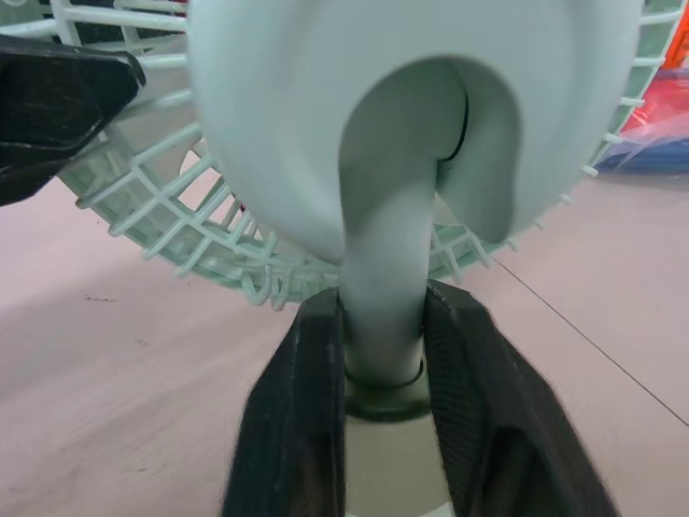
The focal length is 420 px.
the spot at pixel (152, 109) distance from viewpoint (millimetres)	84
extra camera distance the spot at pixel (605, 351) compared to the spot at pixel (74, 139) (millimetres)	142
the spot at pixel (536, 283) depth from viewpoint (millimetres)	258
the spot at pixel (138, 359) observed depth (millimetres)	247
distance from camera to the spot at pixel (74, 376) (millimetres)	243
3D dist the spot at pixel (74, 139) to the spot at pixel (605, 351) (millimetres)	245
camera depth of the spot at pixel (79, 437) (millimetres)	215
